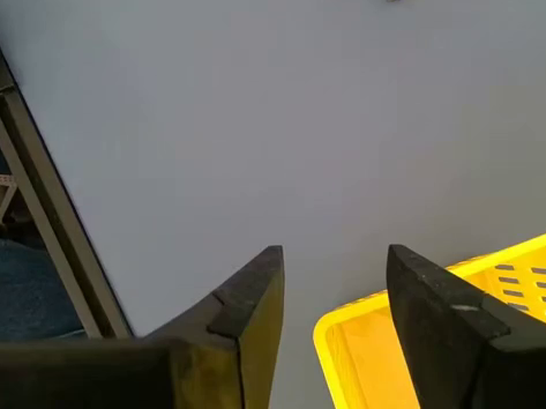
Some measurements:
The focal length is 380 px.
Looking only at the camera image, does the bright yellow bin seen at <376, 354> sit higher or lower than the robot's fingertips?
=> In the camera image, the bright yellow bin seen at <376, 354> appears lower than the robot's fingertips.
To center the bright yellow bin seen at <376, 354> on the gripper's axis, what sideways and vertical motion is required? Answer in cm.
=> To center the bright yellow bin seen at <376, 354> on the tool axis, the gripper moves 2.8 cm to the right and 8.9 cm down.
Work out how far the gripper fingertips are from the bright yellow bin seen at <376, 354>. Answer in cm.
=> The fingertips are 11.2 cm from the bright yellow bin seen at <376, 354>.
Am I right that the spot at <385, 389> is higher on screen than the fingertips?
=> No.
